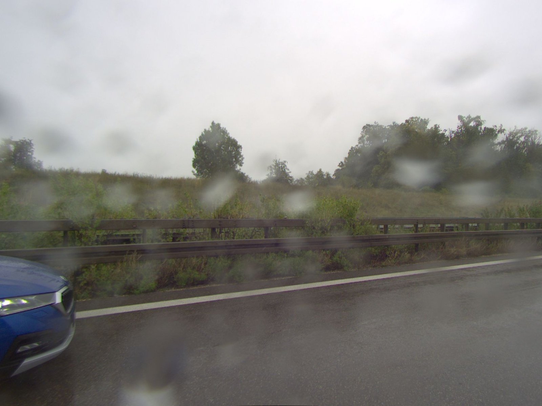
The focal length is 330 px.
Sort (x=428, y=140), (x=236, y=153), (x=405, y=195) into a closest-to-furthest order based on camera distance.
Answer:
1. (x=405, y=195)
2. (x=236, y=153)
3. (x=428, y=140)

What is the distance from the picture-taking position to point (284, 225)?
8.37m

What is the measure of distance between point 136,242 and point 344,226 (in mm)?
4915

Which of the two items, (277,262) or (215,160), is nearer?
(277,262)

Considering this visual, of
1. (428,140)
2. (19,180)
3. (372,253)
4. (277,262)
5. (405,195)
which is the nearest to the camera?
(277,262)

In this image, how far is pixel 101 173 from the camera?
1367 inches

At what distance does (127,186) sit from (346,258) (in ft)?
98.9

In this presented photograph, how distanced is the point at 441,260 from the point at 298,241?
15.1 ft

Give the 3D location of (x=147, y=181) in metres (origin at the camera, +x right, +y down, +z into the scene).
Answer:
(-13.01, -2.16, 35.40)

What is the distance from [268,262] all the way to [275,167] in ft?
226

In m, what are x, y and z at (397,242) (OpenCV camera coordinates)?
(3.92, 1.18, 10.22)

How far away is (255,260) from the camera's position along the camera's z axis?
277 inches

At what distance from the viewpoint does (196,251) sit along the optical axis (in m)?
6.67

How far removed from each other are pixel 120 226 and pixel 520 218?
48.4ft

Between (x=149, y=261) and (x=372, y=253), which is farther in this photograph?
(x=372, y=253)

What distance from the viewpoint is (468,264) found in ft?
27.7

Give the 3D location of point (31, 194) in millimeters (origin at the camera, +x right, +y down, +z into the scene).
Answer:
(-19667, -696, 27896)

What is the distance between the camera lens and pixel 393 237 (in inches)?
372

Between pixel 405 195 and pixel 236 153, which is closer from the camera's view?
pixel 405 195

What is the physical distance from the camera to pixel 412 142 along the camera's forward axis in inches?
2880

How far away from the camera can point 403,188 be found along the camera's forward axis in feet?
193

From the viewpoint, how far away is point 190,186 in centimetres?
3726

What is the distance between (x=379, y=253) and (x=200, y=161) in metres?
46.0
